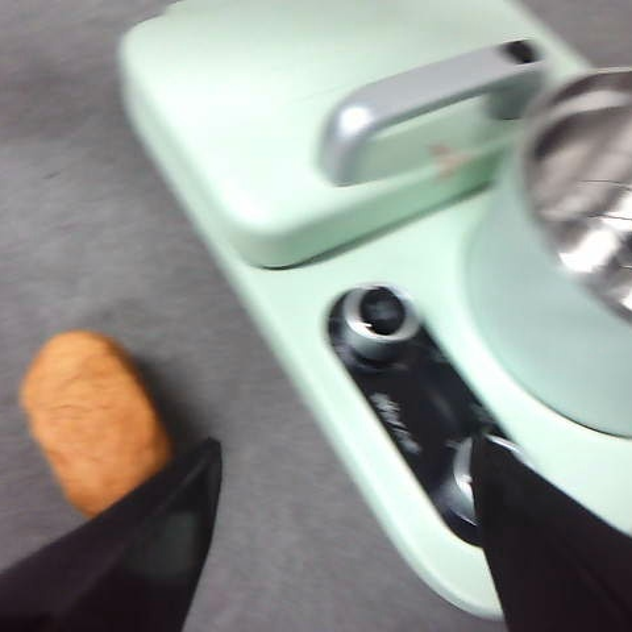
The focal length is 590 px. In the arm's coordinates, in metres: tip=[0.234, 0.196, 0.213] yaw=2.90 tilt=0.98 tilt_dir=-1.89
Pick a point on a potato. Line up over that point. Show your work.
Potato: pixel (91, 415)
Where the gripper would land: (293, 606)
Error right in the picture ≈ -0.097 m
Error up in the picture ≈ 0.066 m
Picture right, in the arm's axes = (cos(yaw), sin(yaw)) = (cos(2.90), sin(2.90)) = (-0.971, 0.239)
Picture up, in the arm's axes = (-sin(yaw), cos(yaw)) = (-0.239, -0.971)
Move = error right · picture right + error up · picture up = -0.097 · (-0.971, 0.239) + 0.066 · (-0.239, -0.971) = (0.078, -0.087) m
Target = tip + move = (0.234, 0.196) + (0.078, -0.087) = (0.312, 0.109) m
Length of the move = √(0.078² + (-0.087)²) = 0.117 m
Already lined up (within 0.02 m)? 0.117 ≥ 0.02, so no
